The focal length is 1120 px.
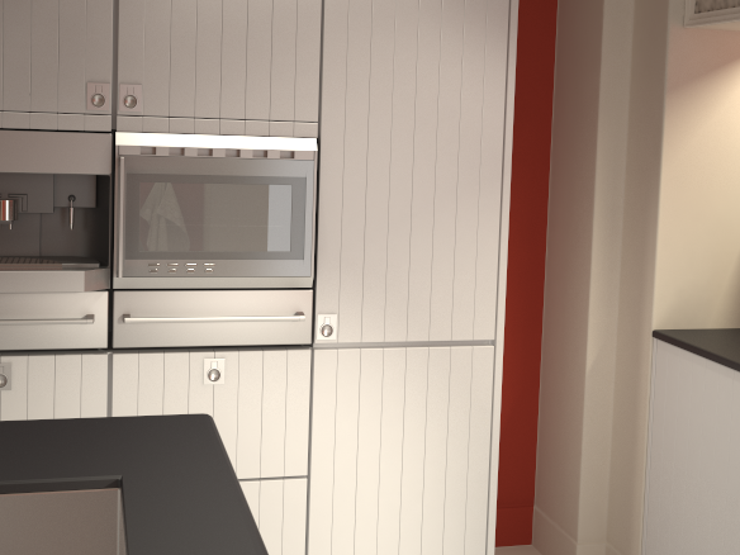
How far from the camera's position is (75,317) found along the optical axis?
3431 millimetres

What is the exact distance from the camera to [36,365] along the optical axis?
342cm

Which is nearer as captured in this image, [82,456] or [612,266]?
[82,456]

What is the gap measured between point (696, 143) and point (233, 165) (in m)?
1.63

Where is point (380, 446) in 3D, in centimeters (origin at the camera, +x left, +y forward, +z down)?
(-4, 372, 55)

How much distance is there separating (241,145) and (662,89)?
58.5 inches

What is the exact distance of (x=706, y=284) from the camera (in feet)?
13.0

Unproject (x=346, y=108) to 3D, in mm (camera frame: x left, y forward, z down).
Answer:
(74, 3533, -535)

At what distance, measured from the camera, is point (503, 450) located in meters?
4.64

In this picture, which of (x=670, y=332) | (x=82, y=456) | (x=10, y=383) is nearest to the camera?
(x=82, y=456)

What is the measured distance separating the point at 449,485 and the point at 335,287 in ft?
2.59

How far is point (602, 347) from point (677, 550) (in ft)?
2.57

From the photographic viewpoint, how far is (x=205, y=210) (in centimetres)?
345

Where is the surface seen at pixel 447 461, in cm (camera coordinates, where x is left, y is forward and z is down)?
(-26, 379, 61)

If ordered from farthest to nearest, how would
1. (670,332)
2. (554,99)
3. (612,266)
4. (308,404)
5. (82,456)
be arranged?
(554,99) > (612,266) > (670,332) > (308,404) > (82,456)

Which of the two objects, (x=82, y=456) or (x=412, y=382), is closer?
(x=82, y=456)

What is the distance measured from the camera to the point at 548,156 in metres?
4.51

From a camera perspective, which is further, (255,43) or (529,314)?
(529,314)

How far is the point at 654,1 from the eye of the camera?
3889 mm

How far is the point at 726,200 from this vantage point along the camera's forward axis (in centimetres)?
394

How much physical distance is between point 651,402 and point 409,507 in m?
0.94

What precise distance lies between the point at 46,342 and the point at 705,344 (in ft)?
6.88

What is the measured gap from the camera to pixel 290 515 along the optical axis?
368 cm
